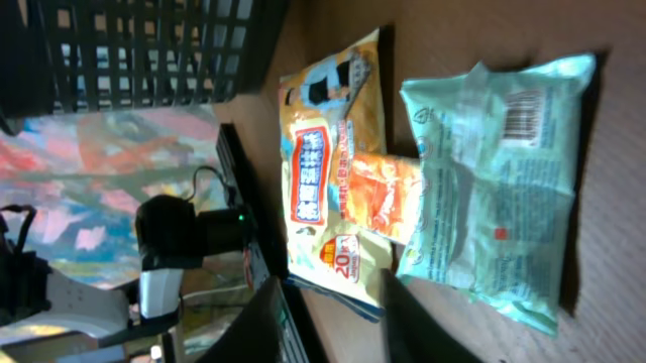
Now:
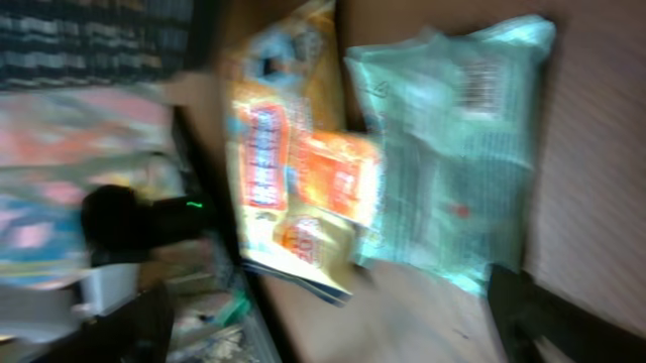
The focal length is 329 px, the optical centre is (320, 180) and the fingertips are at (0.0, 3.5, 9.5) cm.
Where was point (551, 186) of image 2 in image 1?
[593, 212]
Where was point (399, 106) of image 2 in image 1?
[438, 131]
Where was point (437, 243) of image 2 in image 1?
[474, 263]
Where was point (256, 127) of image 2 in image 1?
[300, 146]
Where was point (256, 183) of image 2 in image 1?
[299, 198]
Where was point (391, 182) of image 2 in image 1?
[428, 201]
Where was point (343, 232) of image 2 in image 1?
[380, 249]
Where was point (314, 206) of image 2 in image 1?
[353, 223]
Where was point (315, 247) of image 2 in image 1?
[352, 262]
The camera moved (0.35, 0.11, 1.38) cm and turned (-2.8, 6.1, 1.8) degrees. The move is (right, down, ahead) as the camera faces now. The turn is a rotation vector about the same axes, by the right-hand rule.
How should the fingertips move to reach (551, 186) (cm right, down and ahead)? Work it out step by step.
Match in image 1: (593, 212)
Lens distortion: small
Without the rotation = (593, 212) rotated by (2.8, -6.1, -1.8) degrees = (538, 187)
Parallax in x = 538 − 551 = -13 px
Pixels from centre = 538 − 320 = 218 px
Depth = (focal length × move right − pixels from centre × move ahead) ÷ parallax = (329 × 0.35 − 218 × 1.38) ÷ (-13) = (115.15 − 300.84) ÷ (-13) = -185.69 ÷ (-13) = 14.3 cm
Right of the camera ≈ 10.2 cm
Down from the camera ≈ 0.3 cm
From the fingertips = (right, down, depth) − fingertips = (10.2, 0.3, 14.3) − (0.0, 3.5, 9.5) = (10.2, -3.2, 4.8) cm
Between the fingers? no
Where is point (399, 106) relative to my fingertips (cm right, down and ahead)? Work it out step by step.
Match in image 1: (438, 131)
Lens distortion: small
Without the rotation = (438, 131) rotated by (2.8, -6.1, -1.8) degrees = (399, 113)
Parallax in y = 113 − 106 = 7 px, too small to triangulate
Estimated depth ≈ 17.2 cm
Right of the camera = (x − centre x) × depth ÷ focal length = (399 − 320) × 17.2 ÷ 329 = 4.1 cm
Down from the camera = (y − centre y) × depth ÷ focal length = (106 − 180) × 17.2 ÷ 329 = -3.9 cm
From the fingertips = (right, down, depth) − fingertips = (4.1, -3.9, 17.2) − (0.0, 3.5, 9.5) = (4.1, -7.4, 7.7) cm
Between the fingers? no
